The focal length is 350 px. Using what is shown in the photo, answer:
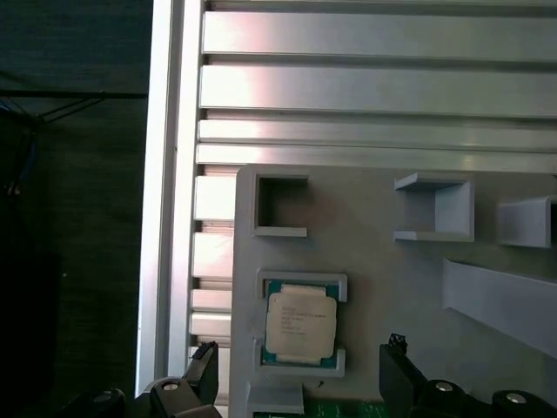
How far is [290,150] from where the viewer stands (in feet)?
0.80

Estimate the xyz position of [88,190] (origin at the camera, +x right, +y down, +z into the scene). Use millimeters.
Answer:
(-611, -76, 1107)

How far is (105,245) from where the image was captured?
3.592 ft

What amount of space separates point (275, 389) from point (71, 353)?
3.705 ft

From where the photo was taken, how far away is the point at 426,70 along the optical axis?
0.789 feet

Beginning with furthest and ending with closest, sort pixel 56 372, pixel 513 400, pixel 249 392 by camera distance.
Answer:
1. pixel 56 372
2. pixel 249 392
3. pixel 513 400

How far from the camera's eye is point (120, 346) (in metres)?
1.08

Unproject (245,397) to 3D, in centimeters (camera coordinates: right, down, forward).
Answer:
(-2.1, 12.3, 22.9)

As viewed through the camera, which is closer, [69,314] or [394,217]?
[394,217]

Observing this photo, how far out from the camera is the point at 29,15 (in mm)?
1148

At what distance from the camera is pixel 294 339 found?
21.6cm

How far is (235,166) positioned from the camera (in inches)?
9.69

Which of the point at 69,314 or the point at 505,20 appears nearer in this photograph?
the point at 505,20

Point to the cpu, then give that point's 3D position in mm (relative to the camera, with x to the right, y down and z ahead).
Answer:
(300, 325), at (15, 70, 216)

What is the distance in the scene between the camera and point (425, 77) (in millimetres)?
240

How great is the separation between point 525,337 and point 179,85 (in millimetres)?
254

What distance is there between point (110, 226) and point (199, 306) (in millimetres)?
982

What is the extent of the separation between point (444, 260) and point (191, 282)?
174 mm
